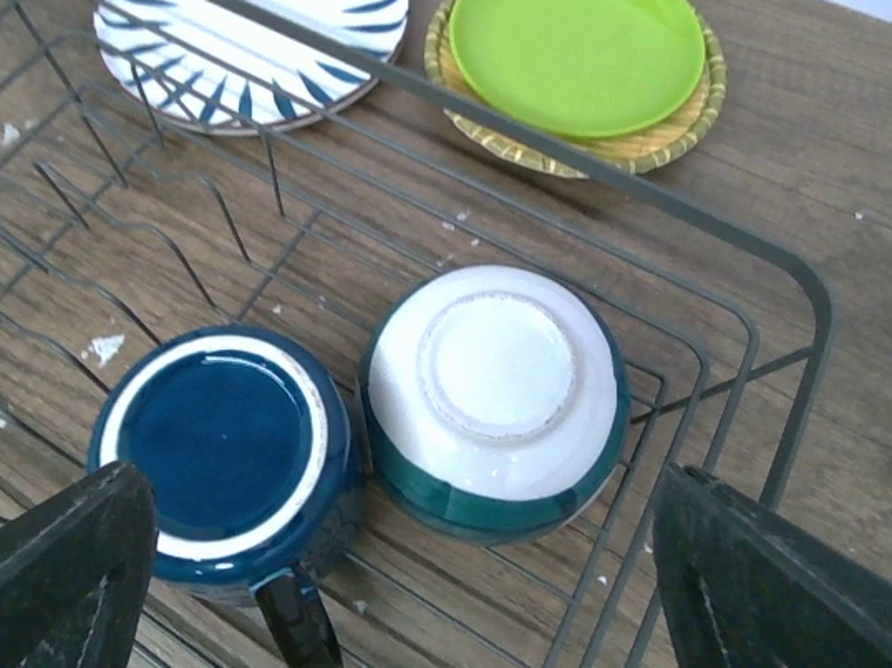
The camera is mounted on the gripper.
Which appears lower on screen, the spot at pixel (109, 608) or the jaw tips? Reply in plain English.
The spot at pixel (109, 608) is lower in the image.
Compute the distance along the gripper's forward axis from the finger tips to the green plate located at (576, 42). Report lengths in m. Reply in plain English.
Depth-wise, along the approach, the green plate located at (576, 42) lies in front of the fingers by 0.350 m.
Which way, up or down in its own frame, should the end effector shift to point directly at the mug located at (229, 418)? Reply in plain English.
To aim directly at the mug located at (229, 418), the end effector must shift, in its own frame, down.
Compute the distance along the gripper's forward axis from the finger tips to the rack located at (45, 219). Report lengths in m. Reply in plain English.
Depth-wise, along the approach, the rack located at (45, 219) lies in front of the fingers by 0.267 m.
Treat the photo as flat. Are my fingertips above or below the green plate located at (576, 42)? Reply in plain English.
In the photo, the fingertips are below the green plate located at (576, 42).
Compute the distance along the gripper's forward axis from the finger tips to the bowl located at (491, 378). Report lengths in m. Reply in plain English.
Depth-wise, along the approach, the bowl located at (491, 378) lies in front of the fingers by 0.122 m.
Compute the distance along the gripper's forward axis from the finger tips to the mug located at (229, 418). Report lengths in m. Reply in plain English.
Depth-wise, along the approach, the mug located at (229, 418) lies in front of the fingers by 0.093 m.
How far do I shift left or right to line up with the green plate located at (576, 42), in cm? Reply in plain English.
The TCP must translate sideways to align with the green plate located at (576, 42), by 10.6 cm to the right.
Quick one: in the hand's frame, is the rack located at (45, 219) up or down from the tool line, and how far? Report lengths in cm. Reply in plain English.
For the arm to point straight at the rack located at (45, 219), its up/down shift in the gripper's frame is 5.6 cm down.
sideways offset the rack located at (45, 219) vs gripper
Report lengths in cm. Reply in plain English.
With respect to the gripper tips, the lateral displacement of the rack located at (45, 219) is 20.3 cm to the left.
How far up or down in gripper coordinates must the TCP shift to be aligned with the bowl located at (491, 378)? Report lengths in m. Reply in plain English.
In the gripper's own frame, the vertical correction needed to align with the bowl located at (491, 378) is 0.061 m down.
